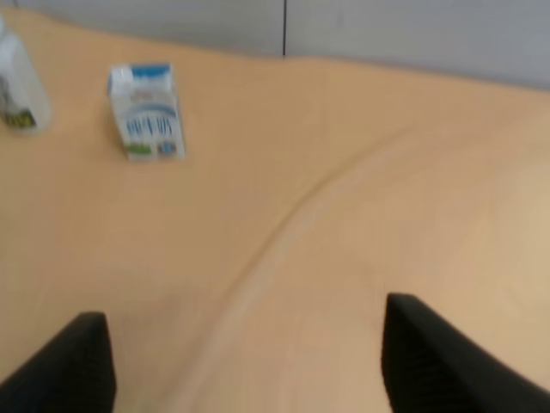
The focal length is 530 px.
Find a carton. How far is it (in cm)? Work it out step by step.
Pixel: (147, 113)
Opposite edges: (137, 64), (153, 159)
Size in the image = sqrt((153 - 137)^2 + (159 - 64)^2) = 96 px
Real size ≈ 10.3 cm
Depth = focal length * real size / size in the image = 530 * 10.3 / 96 = 56.9 cm
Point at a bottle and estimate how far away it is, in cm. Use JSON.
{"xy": [15, 86], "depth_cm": 55.5}
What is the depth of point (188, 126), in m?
0.623
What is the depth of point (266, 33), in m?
0.708
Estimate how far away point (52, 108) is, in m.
0.628
